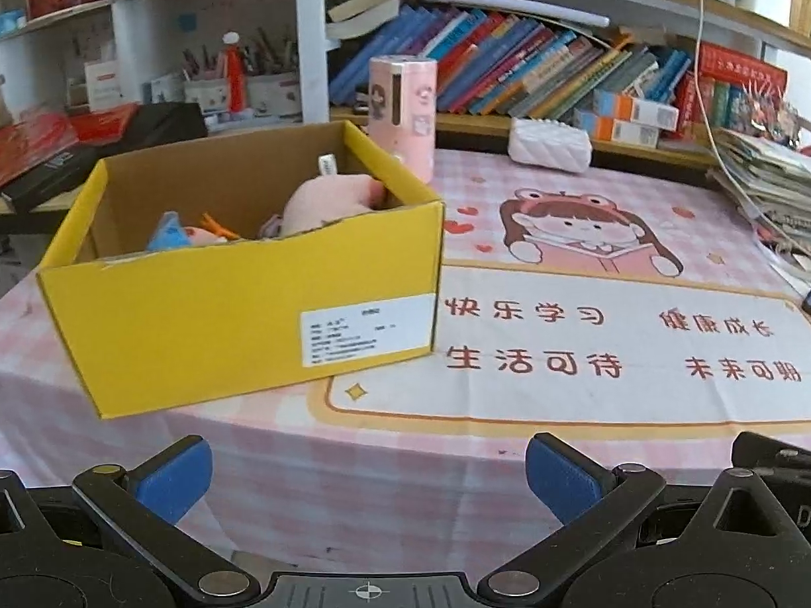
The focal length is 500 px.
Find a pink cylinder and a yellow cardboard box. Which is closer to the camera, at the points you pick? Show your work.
Pink cylinder: at (403, 109), depth ≈ 53.3 cm
Yellow cardboard box: at (237, 312), depth ≈ 27.5 cm
Depths: 27.5 < 53.3
Answer: yellow cardboard box
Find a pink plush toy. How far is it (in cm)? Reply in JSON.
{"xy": [329, 201], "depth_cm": 33.9}
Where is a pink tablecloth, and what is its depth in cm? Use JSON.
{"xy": [502, 458], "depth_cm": 27.4}
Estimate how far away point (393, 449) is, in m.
0.282
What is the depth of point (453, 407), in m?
0.307
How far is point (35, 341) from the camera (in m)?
0.357
